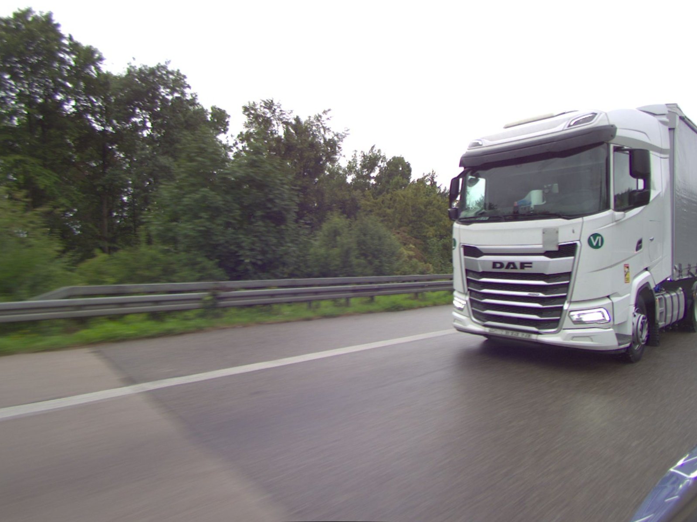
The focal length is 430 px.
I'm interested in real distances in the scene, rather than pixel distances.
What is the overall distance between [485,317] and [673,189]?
3848mm

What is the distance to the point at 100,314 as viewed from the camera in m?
7.74

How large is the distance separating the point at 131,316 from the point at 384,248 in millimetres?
12124

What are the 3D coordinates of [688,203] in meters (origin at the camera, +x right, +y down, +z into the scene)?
(6.07, -0.99, 7.91)

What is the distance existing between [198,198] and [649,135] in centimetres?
1134

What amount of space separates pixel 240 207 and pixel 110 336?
9.25m

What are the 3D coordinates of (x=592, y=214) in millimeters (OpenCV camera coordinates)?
(3175, -589, 5725)

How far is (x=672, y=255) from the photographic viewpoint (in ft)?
24.2

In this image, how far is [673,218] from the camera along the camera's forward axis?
7.38 m

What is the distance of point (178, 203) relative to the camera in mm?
13814

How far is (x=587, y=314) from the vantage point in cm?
587

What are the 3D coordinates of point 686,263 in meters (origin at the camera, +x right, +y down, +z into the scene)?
(5.93, 0.05, 7.77)

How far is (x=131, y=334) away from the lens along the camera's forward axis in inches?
299

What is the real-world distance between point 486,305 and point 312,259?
8.82 m

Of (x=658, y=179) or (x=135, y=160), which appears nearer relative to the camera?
(x=658, y=179)

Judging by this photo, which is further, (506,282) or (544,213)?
(506,282)

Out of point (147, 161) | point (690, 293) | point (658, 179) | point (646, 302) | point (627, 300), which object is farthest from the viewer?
point (147, 161)

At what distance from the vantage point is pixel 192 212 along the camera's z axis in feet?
43.4

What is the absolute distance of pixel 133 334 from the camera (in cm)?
768

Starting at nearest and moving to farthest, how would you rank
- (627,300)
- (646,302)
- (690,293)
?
(627,300) → (646,302) → (690,293)

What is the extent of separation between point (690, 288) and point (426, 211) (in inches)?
1143

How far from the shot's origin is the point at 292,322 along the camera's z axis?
9.58 meters

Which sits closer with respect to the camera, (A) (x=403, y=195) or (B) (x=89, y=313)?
(B) (x=89, y=313)
